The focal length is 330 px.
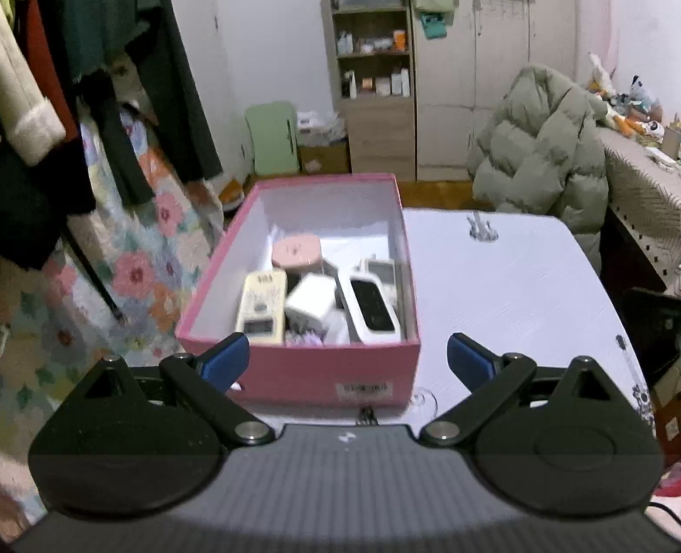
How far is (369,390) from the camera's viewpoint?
10.83 inches

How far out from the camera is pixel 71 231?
598 millimetres

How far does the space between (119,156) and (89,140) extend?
0.487ft

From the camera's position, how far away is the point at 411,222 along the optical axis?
529 millimetres

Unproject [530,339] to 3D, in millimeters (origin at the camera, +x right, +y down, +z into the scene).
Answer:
(221, 76, 330)

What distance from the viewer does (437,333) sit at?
0.358 metres

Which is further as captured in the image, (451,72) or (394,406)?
(451,72)

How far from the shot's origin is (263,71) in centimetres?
197.0

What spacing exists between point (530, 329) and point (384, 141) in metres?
1.899

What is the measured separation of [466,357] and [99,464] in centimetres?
11.8

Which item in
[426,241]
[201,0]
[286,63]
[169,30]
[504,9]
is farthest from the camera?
[286,63]

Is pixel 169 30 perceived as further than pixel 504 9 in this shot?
No

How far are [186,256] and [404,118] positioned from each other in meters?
1.538

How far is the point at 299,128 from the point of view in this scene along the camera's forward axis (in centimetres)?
204.5

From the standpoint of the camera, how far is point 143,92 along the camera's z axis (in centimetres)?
76.9

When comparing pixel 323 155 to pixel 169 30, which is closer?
pixel 169 30

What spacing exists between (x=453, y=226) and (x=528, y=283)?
0.540ft

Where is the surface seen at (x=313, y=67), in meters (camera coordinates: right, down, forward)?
(-0.192, -1.465, 1.940)

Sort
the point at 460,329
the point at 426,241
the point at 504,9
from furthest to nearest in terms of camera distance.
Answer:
the point at 504,9, the point at 426,241, the point at 460,329

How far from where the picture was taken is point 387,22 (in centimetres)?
155.1

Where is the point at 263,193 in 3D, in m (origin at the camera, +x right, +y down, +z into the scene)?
(-0.113, -0.121, 0.458)

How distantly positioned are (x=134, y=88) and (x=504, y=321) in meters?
1.152

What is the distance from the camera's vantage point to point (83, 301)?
2.202 ft
